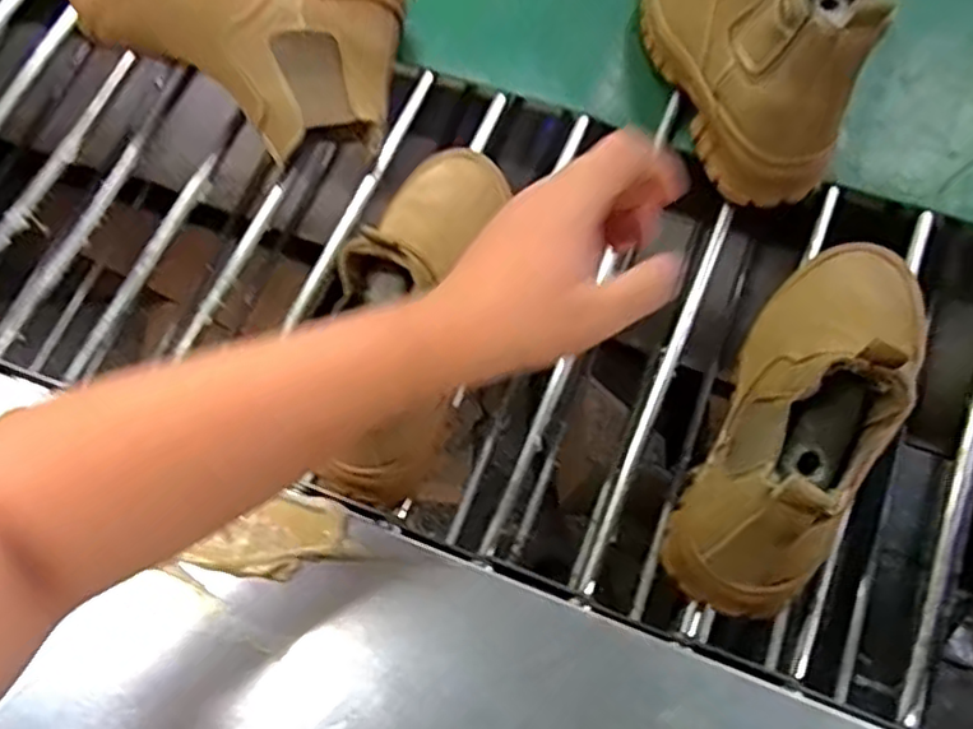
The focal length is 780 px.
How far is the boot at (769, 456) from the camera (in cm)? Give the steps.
Edge pixels: (889, 252), (711, 609)
Real size ≈ 24.5 cm
Apparent size = sqrt((889 - 711)^2 + (609 - 252)^2) = 399 px
Distance from the camera = focal length * real size / apparent size = 780 * 24.5 / 399 = 47.9 cm
